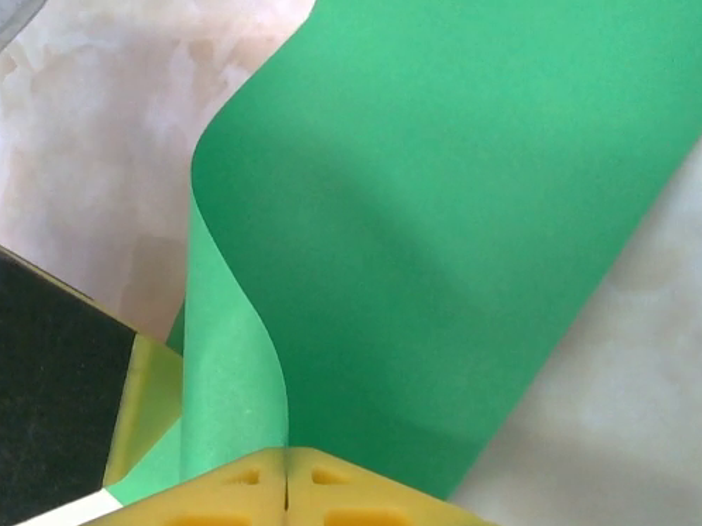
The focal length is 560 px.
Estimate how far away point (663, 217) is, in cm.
10.6
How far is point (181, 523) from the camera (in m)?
0.069
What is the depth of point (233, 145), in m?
0.129
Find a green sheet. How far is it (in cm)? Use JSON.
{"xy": [425, 182], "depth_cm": 12.0}
